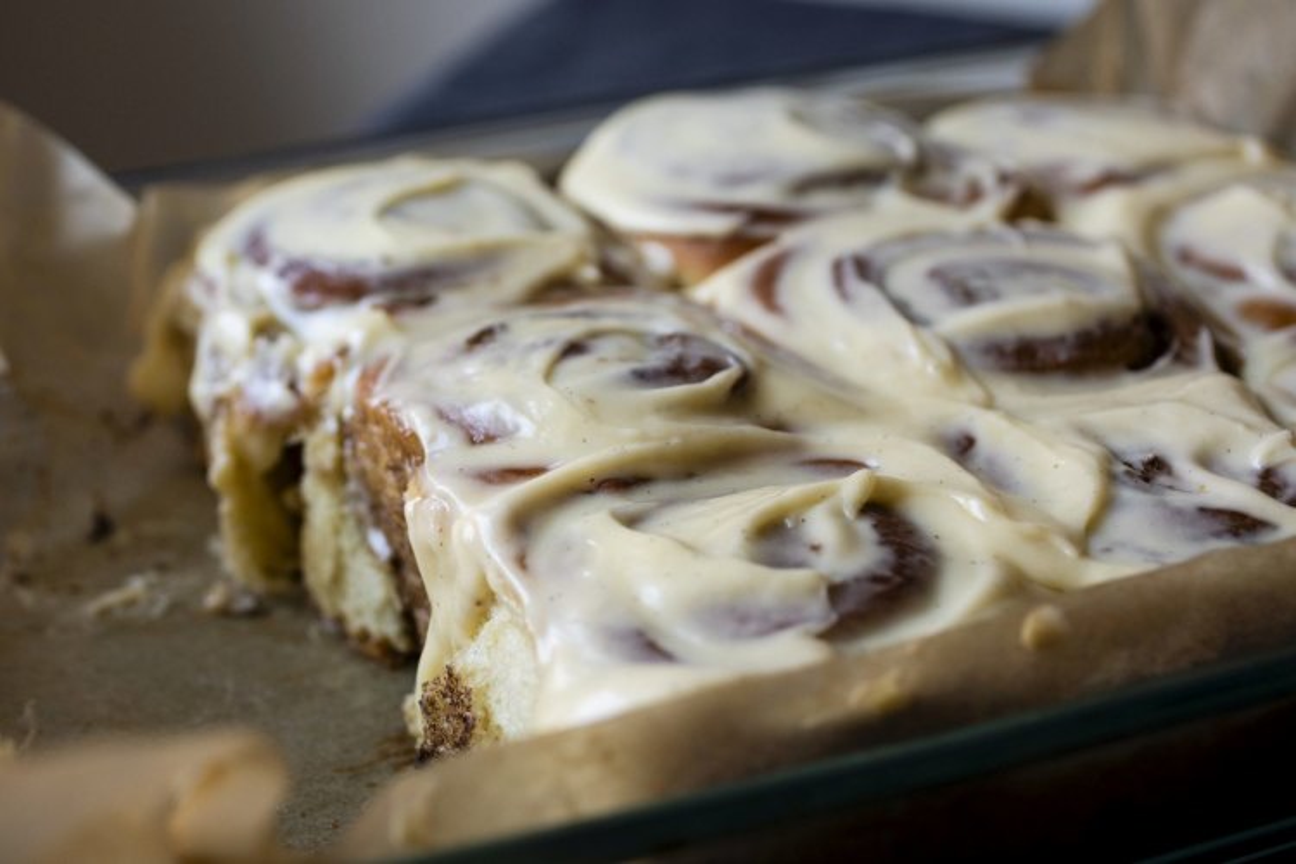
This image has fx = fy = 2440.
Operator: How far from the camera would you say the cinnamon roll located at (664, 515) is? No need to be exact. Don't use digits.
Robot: twenty-eight centimetres
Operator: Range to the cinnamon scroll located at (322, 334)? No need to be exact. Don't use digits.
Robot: thirty-three centimetres
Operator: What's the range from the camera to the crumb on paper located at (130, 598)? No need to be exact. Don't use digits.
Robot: thirty-five centimetres
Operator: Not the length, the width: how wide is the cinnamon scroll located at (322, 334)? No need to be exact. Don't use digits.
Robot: seven centimetres
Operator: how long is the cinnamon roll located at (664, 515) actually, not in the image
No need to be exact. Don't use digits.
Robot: nine centimetres
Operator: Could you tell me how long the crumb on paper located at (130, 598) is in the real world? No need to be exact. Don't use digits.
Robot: one centimetre
